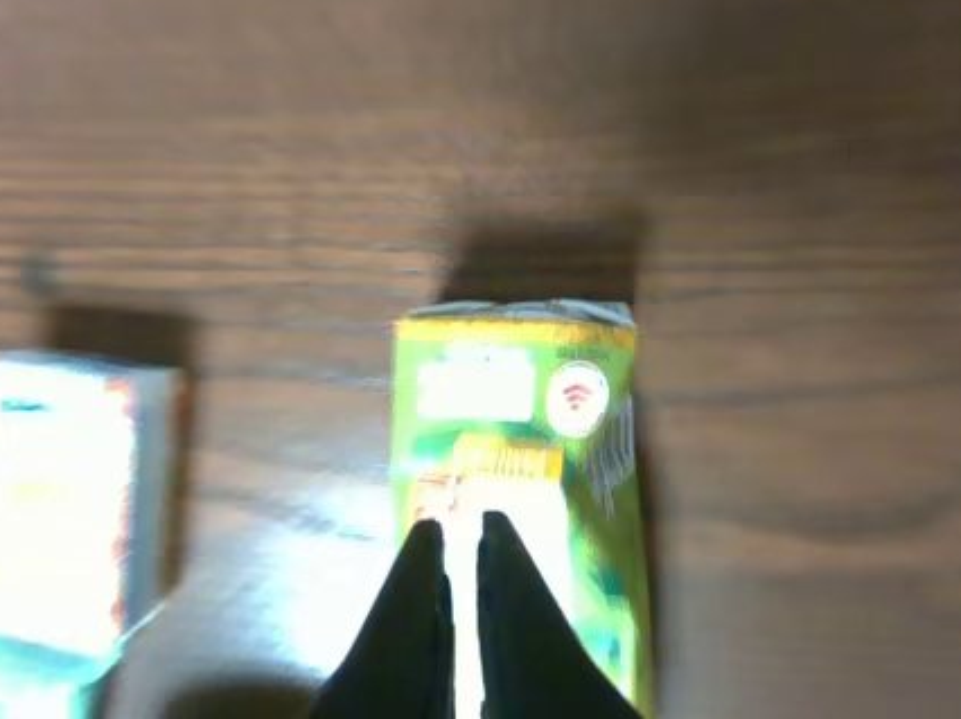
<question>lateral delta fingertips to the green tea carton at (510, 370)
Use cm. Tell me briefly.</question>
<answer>Close to 1.4 cm right.</answer>
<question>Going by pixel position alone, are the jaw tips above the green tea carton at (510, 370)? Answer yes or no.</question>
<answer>No.</answer>
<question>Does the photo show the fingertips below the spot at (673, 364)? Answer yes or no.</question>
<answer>Yes.</answer>
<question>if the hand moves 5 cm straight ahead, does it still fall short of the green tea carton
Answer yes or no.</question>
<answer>yes</answer>
